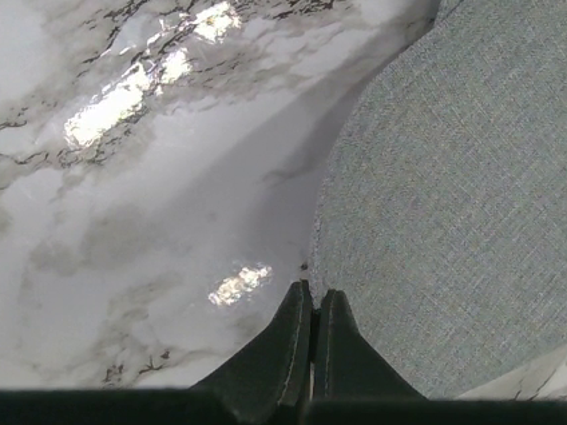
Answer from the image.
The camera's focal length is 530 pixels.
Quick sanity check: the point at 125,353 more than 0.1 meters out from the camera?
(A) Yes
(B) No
(A)

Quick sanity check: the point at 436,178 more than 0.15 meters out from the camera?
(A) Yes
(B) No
(A)

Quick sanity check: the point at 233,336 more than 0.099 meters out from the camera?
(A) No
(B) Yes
(B)

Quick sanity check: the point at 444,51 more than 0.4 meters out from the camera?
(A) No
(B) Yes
(A)

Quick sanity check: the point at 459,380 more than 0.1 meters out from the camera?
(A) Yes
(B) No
(A)

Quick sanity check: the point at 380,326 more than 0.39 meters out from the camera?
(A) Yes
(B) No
(B)

